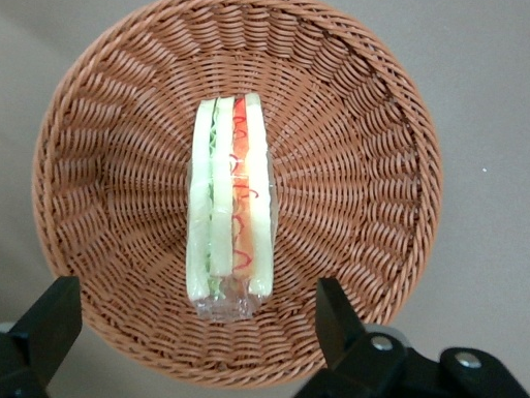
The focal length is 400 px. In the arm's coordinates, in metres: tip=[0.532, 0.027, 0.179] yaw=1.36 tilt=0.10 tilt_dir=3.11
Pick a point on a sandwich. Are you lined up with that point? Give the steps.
Sandwich: at (230, 202)
Where the gripper would land: (210, 241)
Offset right in the picture ≈ 0.011 m
Offset up in the picture ≈ 0.019 m
Picture right, in the arm's axes = (cos(yaw), sin(yaw)) = (cos(1.36), sin(1.36)) = (0.209, 0.978)
Picture up, in the arm's axes = (-sin(yaw), cos(yaw)) = (-0.978, 0.209)
Move = offset right · picture right + offset up · picture up = 0.011 · (0.209, 0.978) + 0.019 · (-0.978, 0.209) = (-0.016, 0.015) m
Goal = tip + move = (0.532, 0.027) + (-0.016, 0.015) = (0.516, 0.042) m
Distance to move = √((-0.016)² + 0.015²) = 0.022 m
Lined up (within 0.02 m)? 0.022 ≥ 0.02, so no
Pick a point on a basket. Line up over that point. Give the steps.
Basket: at (105, 109)
Where the gripper would land: (210, 241)
Offset right in the picture ≈ -0.086 m
Offset up in the picture ≈ 0.079 m
Picture right, in the arm's axes = (cos(yaw), sin(yaw)) = (cos(1.36), sin(1.36)) = (0.209, 0.978)
Picture up, in the arm's axes = (-sin(yaw), cos(yaw)) = (-0.978, 0.209)
Move = offset right · picture right + offset up · picture up = -0.086 · (0.209, 0.978) + 0.079 · (-0.978, 0.209) = (-0.095, -0.068) m
Goal = tip + move = (0.532, 0.027) + (-0.095, -0.068) = (0.437, -0.041) m
Distance to move = √((-0.095)² + (-0.068)²) = 0.117 m
Already lined up (within 0.02 m)? 0.117 ≥ 0.02, so no
